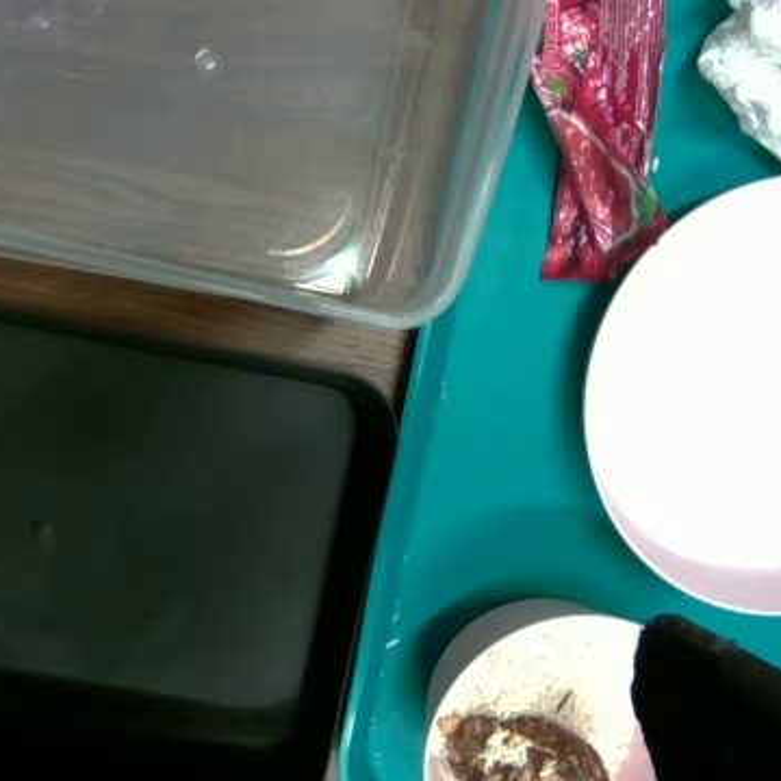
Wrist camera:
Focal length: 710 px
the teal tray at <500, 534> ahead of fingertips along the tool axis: 0.184 meters
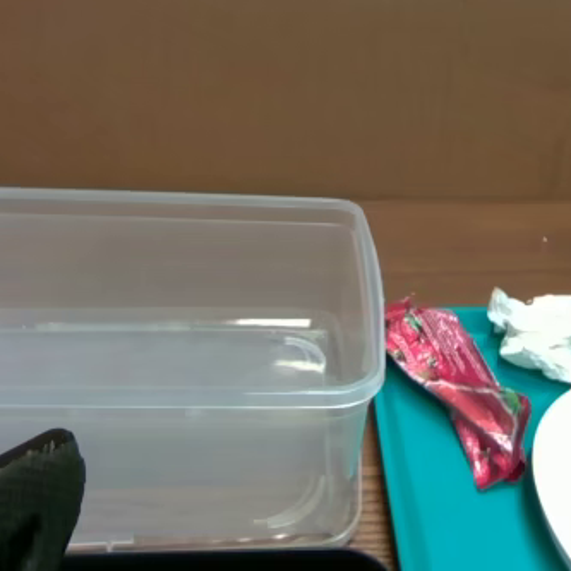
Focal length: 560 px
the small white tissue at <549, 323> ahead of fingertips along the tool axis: 0.254 meters
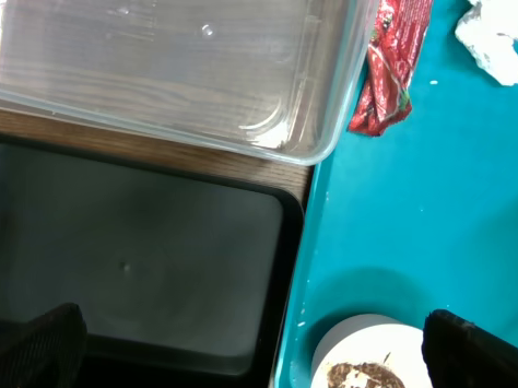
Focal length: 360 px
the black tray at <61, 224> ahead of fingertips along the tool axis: 0.187 meters
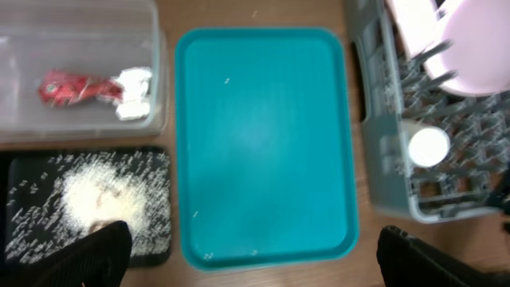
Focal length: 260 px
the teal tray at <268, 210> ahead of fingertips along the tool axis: 0.283 meters
